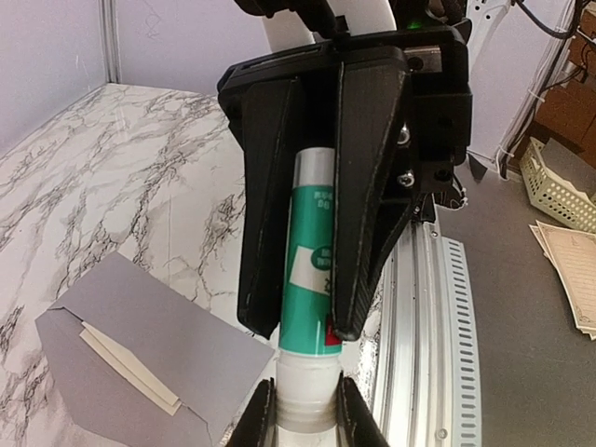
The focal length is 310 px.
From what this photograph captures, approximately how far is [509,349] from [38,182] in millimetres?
717

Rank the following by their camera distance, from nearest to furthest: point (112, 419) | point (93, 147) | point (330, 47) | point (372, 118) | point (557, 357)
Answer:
point (372, 118), point (330, 47), point (112, 419), point (557, 357), point (93, 147)

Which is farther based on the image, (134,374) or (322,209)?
(134,374)

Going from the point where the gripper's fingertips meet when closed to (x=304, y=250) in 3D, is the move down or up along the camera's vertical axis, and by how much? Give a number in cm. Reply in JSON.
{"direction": "up", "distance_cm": 4.8}

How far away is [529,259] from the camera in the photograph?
435mm

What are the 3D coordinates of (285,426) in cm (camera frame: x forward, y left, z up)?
(8.0, 0.5, -5.8)

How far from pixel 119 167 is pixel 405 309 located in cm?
45.0

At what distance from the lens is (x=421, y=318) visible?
0.332 m

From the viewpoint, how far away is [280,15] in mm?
106

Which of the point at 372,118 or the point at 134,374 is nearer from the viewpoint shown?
the point at 372,118

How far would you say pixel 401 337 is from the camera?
0.311 meters

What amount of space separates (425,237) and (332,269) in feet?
1.246

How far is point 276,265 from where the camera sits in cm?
9.0

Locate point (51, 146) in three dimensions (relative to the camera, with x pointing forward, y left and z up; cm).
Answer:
(43.9, 46.6, 15.4)

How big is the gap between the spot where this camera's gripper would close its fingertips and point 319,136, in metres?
0.086

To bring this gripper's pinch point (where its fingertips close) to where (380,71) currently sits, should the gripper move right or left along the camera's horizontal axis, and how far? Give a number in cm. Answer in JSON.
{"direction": "right", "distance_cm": 2.2}

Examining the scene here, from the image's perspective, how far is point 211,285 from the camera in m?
0.317

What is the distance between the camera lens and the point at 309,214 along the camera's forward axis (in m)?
0.087

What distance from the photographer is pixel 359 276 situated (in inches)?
3.04

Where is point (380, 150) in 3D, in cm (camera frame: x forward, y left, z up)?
(8.0, -2.0, 2.1)

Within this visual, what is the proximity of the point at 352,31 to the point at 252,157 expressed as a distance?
0.065 meters

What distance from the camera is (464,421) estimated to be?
0.251m

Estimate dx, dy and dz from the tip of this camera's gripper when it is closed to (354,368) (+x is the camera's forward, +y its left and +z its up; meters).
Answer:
(0.186, -0.048, -0.079)

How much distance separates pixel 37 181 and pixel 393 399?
576 millimetres

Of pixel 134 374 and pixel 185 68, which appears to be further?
pixel 185 68

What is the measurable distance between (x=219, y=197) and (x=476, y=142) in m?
0.582

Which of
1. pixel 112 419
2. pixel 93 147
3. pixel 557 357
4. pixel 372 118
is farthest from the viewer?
pixel 93 147
